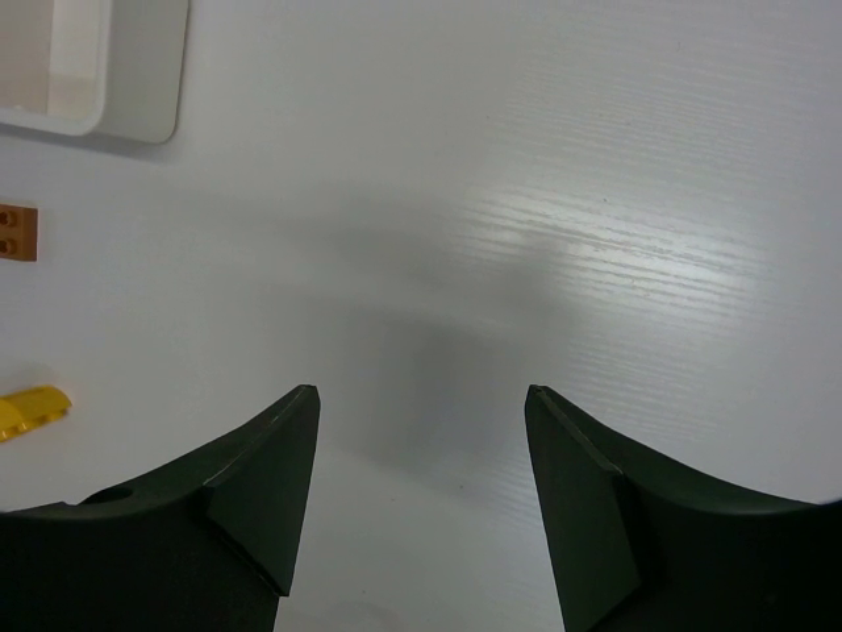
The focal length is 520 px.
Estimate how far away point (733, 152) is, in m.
0.228
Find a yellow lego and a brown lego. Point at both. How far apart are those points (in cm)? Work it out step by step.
Yellow lego: pixel (30, 408), depth ≈ 29.2 cm
Brown lego: pixel (19, 220), depth ≈ 29.8 cm
Gap in the image plane ≈ 10.9 cm
Depth gap = 29.8 - 29.2 = 0.6 cm
Distance = √(gap in the image plane² + depth gap²) = √(10.9² + 0.6²) = 10.9 cm
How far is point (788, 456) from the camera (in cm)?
23.8
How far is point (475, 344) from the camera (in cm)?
26.1
